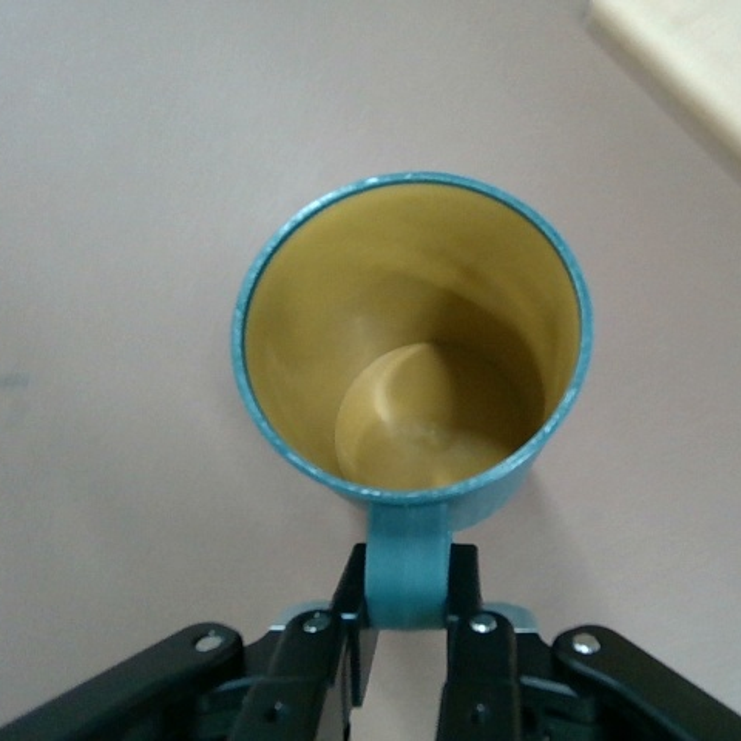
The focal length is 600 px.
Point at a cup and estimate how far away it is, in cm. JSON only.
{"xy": [412, 332], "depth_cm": 20.6}
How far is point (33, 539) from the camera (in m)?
0.242
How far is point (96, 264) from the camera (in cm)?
28.7
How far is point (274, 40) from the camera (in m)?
0.340
